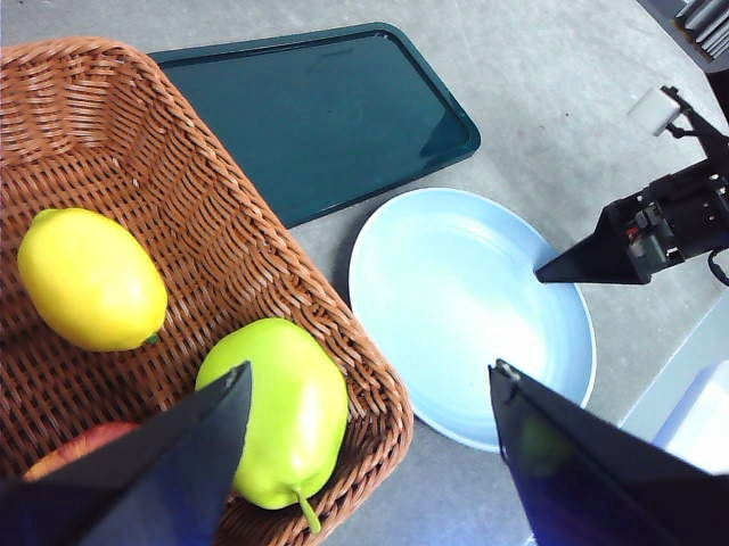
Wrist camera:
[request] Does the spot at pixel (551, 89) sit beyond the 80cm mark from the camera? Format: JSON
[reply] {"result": false}
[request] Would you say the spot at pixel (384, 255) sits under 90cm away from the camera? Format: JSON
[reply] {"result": true}
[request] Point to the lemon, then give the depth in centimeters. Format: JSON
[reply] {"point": [92, 279], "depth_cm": 23}
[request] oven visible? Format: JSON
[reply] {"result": false}
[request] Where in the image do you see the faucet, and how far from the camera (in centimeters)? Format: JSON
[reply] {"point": null, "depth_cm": null}
